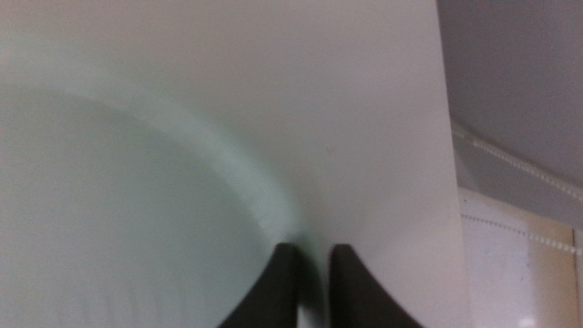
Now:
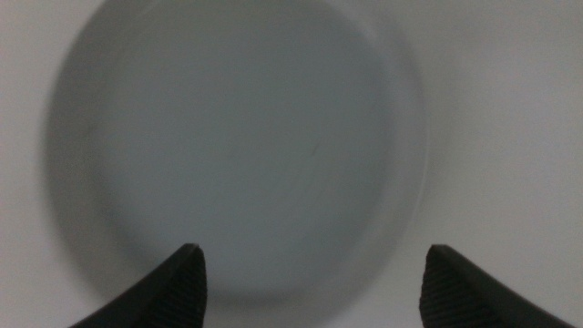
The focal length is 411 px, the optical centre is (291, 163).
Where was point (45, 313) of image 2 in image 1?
out of view
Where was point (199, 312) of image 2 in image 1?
on the gripper
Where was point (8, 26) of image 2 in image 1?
out of view
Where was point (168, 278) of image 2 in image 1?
on the gripper
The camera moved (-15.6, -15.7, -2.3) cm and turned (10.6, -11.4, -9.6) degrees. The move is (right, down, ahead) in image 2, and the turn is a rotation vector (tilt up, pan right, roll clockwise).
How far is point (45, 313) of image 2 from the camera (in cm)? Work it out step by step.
Same point in image 1: out of view, so can't triangulate
Depth by eye ~ 21.7 cm
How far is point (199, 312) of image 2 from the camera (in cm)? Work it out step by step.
Same point in image 1: it moves with the camera, so can't triangulate
Depth by eye ~ 11.2 cm
